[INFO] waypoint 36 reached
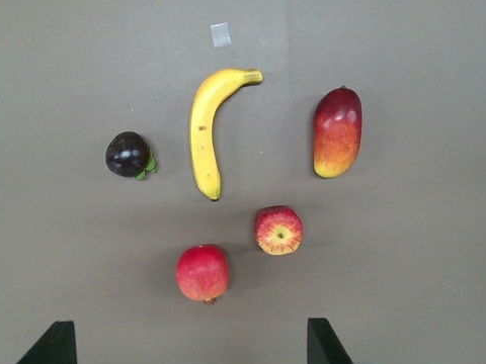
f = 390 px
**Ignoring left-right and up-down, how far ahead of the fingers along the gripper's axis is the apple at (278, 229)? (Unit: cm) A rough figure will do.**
36

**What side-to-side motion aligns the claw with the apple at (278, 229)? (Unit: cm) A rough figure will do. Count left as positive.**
-9

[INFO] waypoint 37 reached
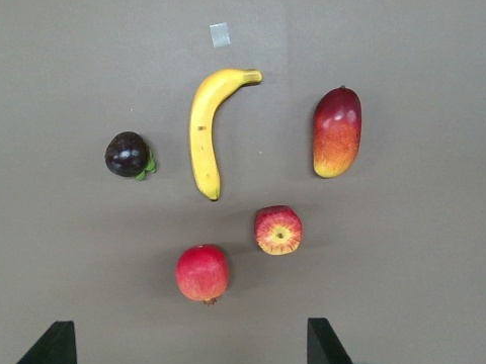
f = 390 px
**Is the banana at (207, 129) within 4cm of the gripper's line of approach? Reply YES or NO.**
NO

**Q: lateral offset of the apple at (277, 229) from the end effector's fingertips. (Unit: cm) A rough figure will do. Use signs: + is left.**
-9

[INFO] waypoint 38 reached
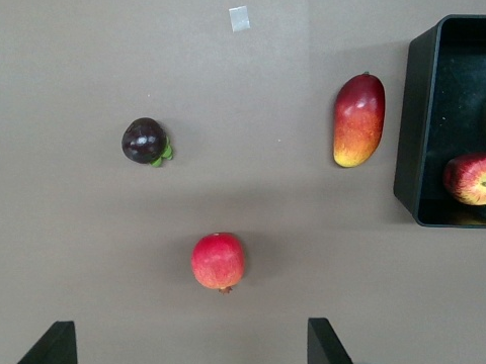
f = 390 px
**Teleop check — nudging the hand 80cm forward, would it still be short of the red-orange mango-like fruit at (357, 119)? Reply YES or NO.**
NO

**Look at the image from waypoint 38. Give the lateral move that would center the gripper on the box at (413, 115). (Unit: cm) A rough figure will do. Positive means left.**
-25

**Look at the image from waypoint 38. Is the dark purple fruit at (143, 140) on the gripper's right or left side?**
left

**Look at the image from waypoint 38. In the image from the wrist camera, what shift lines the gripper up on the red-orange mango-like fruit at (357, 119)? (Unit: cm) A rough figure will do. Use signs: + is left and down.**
[-18, -11]

